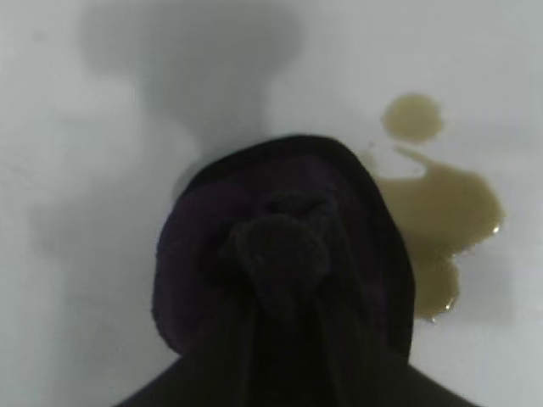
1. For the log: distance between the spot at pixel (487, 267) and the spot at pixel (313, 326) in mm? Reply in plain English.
Approximately 88 millimeters.
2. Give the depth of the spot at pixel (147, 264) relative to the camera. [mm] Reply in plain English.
It's about 183 millimeters away.
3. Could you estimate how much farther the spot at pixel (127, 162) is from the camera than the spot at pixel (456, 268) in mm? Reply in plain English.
Around 34 millimeters, I think.
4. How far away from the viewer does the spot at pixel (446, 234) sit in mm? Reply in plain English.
The spot at pixel (446, 234) sits about 155 millimeters away.
